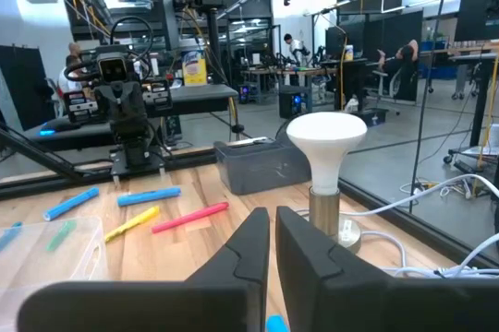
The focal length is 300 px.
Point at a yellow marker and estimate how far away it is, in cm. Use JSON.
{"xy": [151, 212], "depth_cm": 52.5}
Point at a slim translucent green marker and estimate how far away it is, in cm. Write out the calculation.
Pixel: (68, 226)
Opposite edges: (47, 250), (73, 221)
Size in the image = sqrt((73 - 47)^2 + (250 - 221)^2) = 39 px
Actual size: about 6.4 cm
Distance from the camera = focal length * actual size / size in the image = 300 * 6.4 / 39 = 49.2 cm
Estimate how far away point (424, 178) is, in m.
2.632
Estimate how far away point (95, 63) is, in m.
0.566
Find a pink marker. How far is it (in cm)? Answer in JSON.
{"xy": [211, 210], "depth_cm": 51.8}
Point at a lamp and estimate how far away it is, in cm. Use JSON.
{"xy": [325, 133], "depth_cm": 33.5}
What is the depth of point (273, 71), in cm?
514.8
